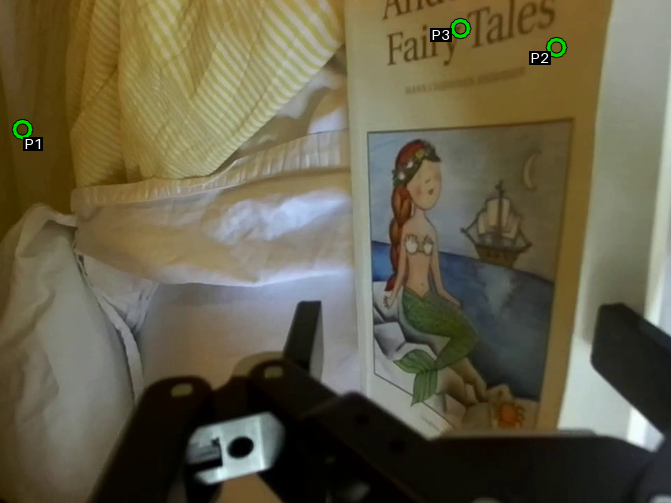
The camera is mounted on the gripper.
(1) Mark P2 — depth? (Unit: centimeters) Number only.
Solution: 14.2
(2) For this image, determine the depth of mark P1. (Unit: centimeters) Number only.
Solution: 118.5
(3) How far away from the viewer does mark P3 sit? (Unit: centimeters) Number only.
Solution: 16.9
